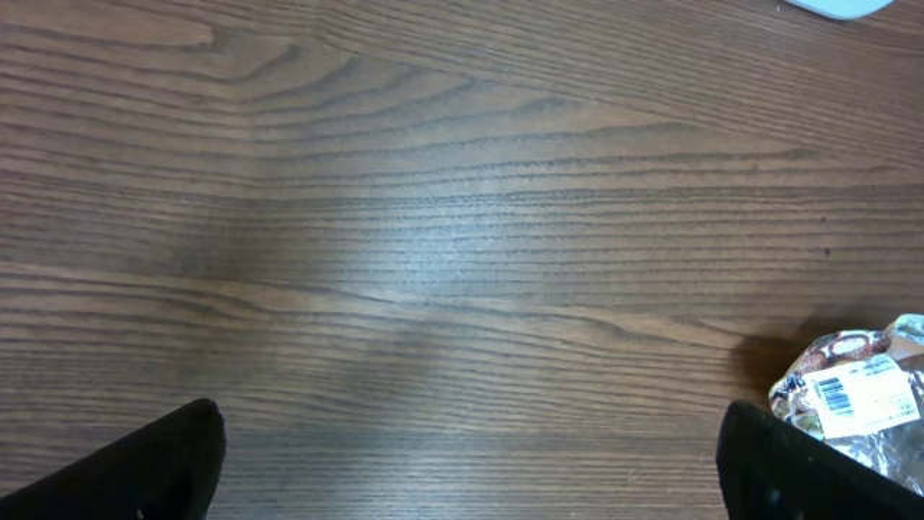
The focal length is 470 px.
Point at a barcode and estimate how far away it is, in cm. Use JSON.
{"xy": [829, 387], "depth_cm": 26.0}
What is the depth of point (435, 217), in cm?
25.1
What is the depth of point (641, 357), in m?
0.28
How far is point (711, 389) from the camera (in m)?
0.29
